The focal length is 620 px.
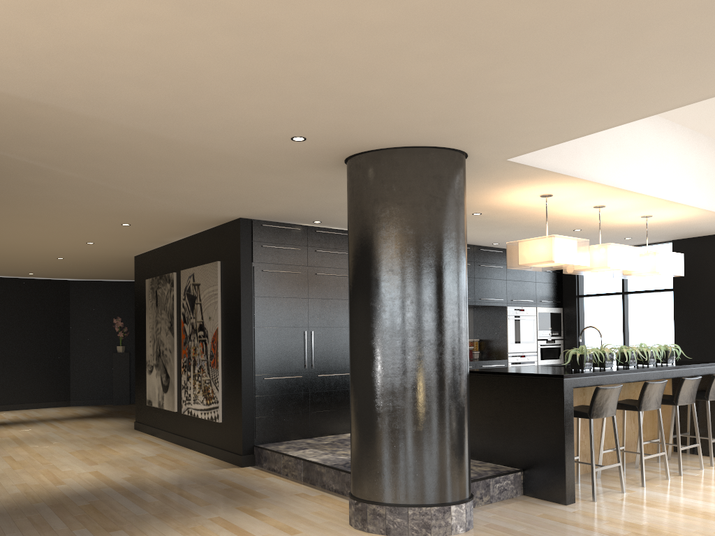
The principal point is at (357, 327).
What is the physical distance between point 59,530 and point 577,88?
456 cm

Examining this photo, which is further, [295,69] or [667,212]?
[667,212]

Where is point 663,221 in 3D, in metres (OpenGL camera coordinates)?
(3.66, 1.26, -7.37)

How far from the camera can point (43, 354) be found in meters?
13.0

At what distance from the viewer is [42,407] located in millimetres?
12934

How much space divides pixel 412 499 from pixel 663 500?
2344 millimetres

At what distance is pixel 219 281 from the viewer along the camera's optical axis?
7163mm

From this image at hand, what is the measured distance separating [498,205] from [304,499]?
137 inches

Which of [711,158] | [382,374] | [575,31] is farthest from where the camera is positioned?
[711,158]

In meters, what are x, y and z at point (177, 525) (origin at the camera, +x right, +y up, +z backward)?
(-1.35, -1.49, -4.63)

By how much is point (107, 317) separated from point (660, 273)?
11.2 m

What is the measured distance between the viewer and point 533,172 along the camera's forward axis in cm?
508

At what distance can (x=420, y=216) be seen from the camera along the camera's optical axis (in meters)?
4.34

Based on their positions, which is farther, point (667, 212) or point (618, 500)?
point (667, 212)

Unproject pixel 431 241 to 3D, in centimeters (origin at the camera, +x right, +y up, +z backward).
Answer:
(52, 61, -434)

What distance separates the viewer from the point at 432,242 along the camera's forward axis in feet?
14.2

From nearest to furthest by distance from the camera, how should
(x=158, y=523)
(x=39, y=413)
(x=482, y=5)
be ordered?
(x=482, y=5) → (x=158, y=523) → (x=39, y=413)

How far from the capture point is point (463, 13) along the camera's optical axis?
2.56m

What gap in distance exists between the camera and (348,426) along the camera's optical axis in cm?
756

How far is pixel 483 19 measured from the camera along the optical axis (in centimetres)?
261

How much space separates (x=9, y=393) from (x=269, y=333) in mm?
8440

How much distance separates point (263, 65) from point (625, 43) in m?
1.71
